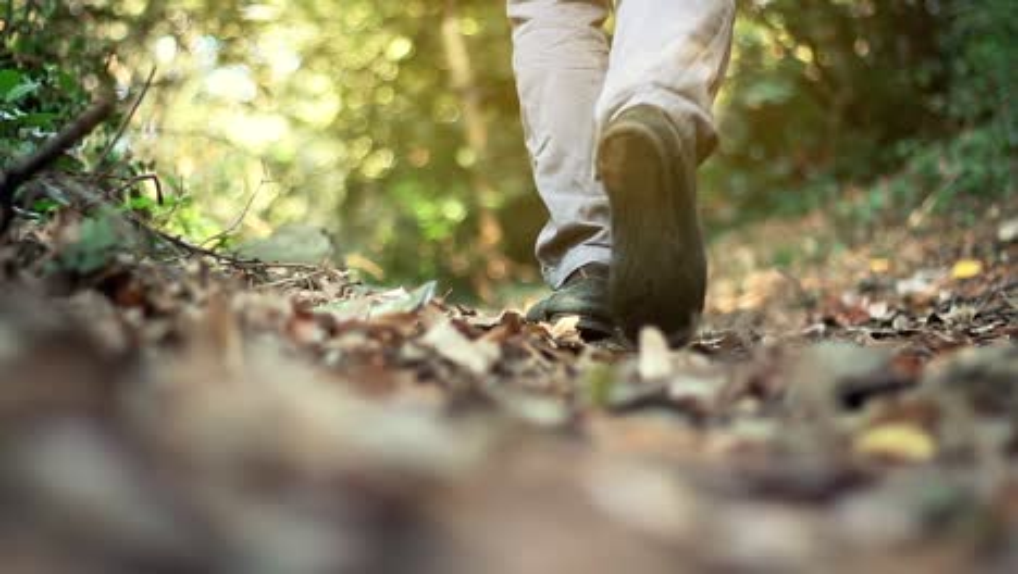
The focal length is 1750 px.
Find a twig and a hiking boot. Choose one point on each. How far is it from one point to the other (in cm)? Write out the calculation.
Twig: pixel (218, 255), depth ~ 209.0 cm
Hiking boot: pixel (653, 225), depth ~ 196.5 cm
Offset across the image ~ 51.0 cm
Depth offset = 209.0 - 196.5 = 12.5 cm
Straight-line distance = sqrt(offset across the image**2 + depth offset**2) = sqrt(51.0**2 + 12.5**2) = 52.5 cm
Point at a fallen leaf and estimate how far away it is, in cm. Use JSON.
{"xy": [897, 442], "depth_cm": 135.6}
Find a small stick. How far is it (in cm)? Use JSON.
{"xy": [125, 120], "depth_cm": 205.3}
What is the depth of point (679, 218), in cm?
197.5
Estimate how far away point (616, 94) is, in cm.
202.0
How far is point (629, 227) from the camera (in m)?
1.975
